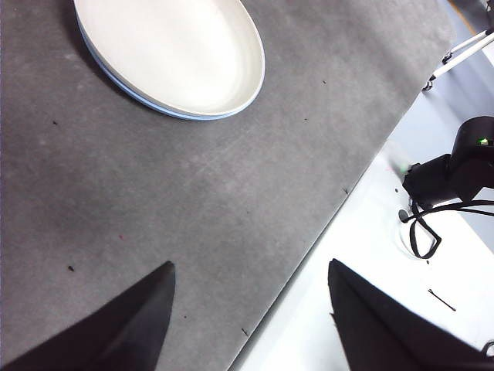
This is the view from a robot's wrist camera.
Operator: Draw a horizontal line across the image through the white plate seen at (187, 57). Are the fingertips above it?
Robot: No
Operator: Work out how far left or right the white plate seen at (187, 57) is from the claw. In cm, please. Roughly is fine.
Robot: Left by 7 centimeters
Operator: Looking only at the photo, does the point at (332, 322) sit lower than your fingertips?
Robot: Yes
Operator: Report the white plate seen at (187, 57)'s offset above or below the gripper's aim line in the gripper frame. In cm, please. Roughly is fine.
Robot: Up by 7 centimeters
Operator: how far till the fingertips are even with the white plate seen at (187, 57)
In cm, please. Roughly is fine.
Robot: Roughly 30 centimeters
